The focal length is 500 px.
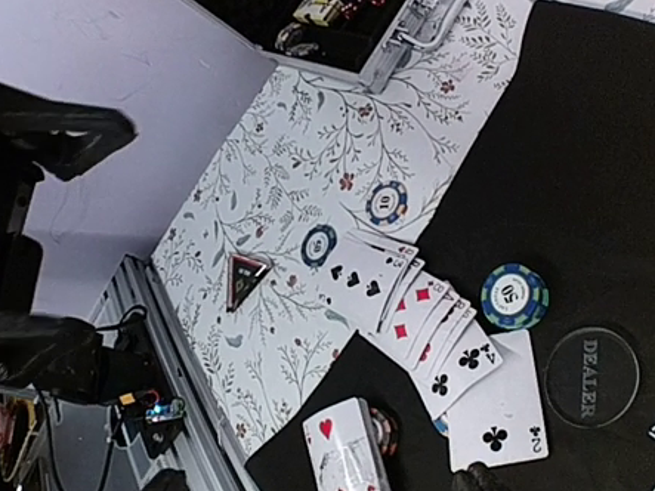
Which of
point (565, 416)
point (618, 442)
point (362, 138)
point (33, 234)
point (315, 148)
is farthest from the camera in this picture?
point (33, 234)

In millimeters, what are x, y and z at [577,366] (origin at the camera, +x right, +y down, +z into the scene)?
(150, 73, 273)

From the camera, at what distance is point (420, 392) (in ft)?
1.074

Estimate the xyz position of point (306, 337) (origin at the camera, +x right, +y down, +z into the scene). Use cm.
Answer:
(-1.8, 8.0, 43.2)

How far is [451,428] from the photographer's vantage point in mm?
299

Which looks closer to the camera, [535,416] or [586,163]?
[535,416]

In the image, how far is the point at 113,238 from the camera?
0.697m

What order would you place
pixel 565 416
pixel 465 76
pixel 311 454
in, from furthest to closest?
1. pixel 465 76
2. pixel 311 454
3. pixel 565 416

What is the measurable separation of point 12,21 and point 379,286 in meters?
0.507

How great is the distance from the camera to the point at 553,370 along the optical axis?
0.283 metres

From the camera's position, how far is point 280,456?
1.285 ft

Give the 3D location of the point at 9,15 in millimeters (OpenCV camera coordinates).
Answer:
(-368, -266, 462)

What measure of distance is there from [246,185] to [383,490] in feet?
1.213

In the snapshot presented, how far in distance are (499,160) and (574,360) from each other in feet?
0.511

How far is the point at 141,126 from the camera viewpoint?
63.1cm

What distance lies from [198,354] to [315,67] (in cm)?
33.1

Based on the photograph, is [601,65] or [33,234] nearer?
[601,65]

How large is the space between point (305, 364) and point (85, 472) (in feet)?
1.446

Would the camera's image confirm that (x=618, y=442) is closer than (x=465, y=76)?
Yes

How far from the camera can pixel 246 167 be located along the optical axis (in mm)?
582

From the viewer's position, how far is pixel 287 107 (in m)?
0.566

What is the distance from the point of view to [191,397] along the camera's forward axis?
509mm

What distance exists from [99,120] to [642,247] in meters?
0.302
